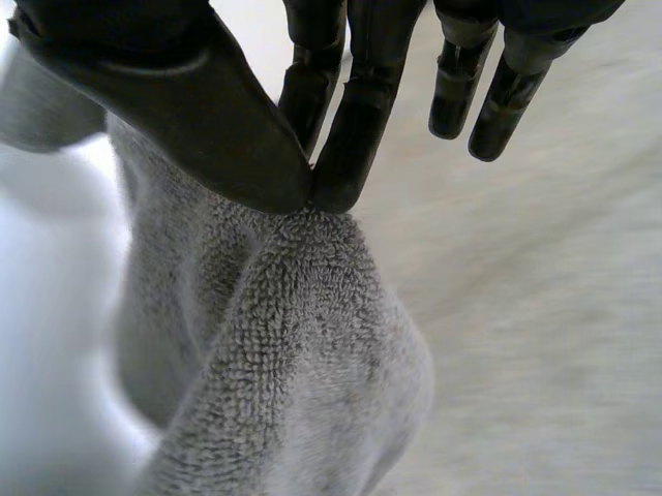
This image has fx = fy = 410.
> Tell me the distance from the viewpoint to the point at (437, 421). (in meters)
0.587
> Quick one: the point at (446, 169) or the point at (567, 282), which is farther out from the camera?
point at (446, 169)
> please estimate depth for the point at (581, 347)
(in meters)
0.557
